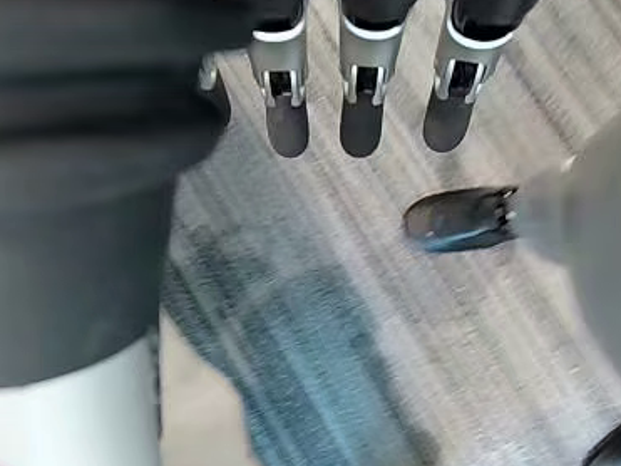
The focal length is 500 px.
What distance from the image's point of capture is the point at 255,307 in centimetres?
61.2

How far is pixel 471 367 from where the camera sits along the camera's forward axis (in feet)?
1.843

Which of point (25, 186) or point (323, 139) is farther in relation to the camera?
point (323, 139)

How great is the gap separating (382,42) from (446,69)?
0.065 ft

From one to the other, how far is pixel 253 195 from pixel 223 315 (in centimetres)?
15.2

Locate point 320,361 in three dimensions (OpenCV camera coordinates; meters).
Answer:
(0.012, 0.153, 0.595)

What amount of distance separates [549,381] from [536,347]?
0.131 feet

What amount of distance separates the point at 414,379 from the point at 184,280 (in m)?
0.303

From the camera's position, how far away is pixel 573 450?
0.538 meters

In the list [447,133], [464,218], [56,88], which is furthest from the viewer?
[464,218]

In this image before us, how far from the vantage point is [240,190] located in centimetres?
62.1

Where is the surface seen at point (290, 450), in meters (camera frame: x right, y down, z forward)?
(-0.024, 0.263, 0.599)

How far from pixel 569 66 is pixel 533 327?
11.53 inches

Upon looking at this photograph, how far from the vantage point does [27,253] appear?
0.185 feet

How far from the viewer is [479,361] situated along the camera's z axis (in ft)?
1.838

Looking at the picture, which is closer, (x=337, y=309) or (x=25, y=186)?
(x=25, y=186)

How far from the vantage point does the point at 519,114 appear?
567 millimetres

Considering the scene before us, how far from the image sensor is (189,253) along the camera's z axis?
2.068 ft

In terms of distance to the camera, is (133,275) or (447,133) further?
(447,133)

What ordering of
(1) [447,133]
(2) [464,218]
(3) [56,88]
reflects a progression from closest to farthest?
(3) [56,88] < (1) [447,133] < (2) [464,218]

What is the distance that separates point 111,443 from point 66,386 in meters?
0.012

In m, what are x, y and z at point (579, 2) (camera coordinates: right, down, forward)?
(0.299, -0.254, 0.564)

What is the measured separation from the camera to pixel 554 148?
0.557 meters
